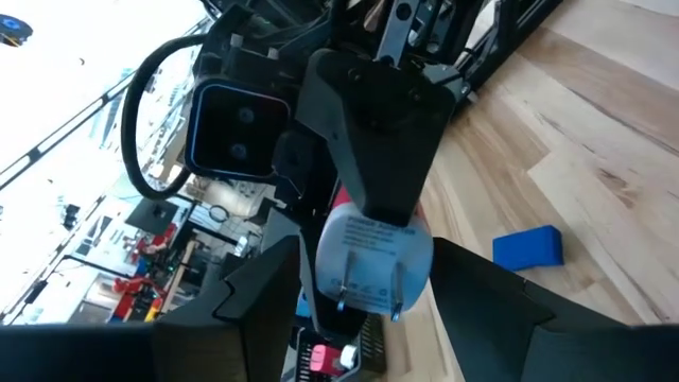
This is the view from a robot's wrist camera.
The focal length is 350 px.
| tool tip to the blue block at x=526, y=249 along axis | 7.3 inches. |
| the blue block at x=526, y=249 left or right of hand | Right. |
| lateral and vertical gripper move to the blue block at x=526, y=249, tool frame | 6.4 inches right / 4.1 inches down. |
